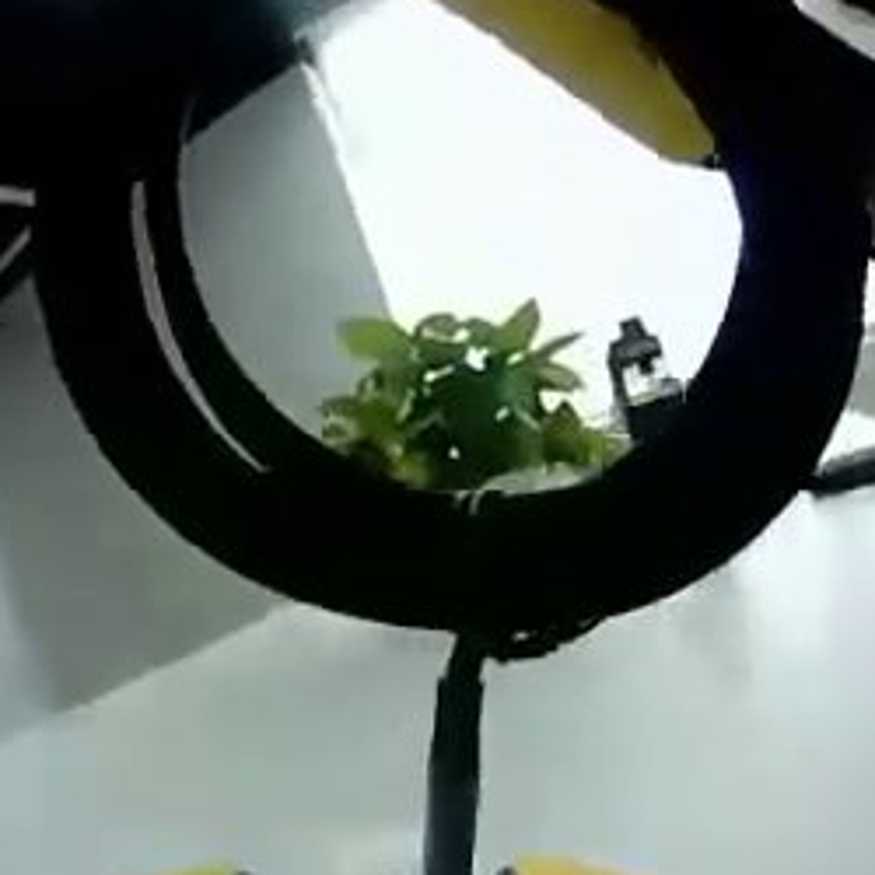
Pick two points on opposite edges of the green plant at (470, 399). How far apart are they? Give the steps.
Physical size: about 31.3 cm
Opposite edges: (325, 414), (575, 389)
Size in pixels = sqrt((575 - 325)^2 + (414 - 389)^2) = 251 px
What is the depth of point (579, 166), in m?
1.990
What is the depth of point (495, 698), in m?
0.494
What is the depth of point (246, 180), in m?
2.533
